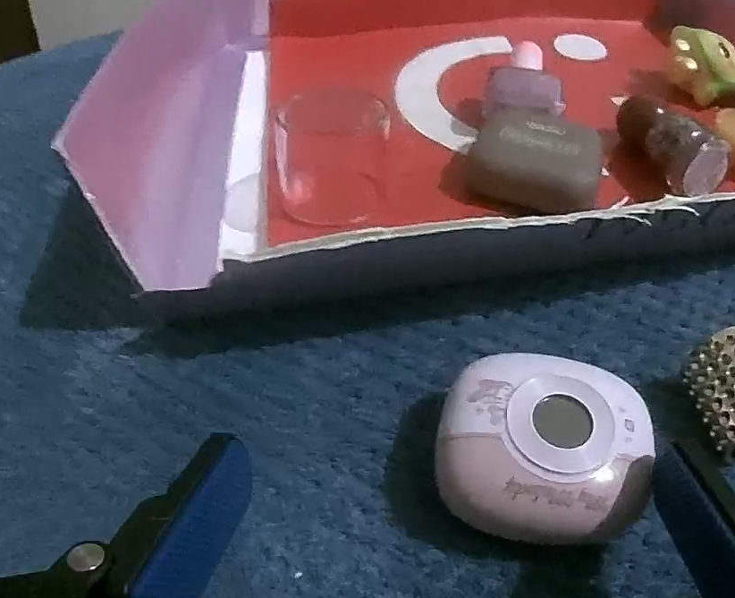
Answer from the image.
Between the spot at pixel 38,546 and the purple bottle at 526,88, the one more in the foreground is the spot at pixel 38,546.
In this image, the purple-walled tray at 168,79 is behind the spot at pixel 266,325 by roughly 3.9 cm.
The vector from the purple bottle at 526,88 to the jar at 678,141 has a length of 6.8 cm.
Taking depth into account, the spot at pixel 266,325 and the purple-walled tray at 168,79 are 11.6 cm apart.
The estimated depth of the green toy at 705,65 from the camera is 22.5 cm.
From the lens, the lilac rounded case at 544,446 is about 10.8 cm away.
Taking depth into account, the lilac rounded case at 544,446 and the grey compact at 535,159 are 10.9 cm apart.
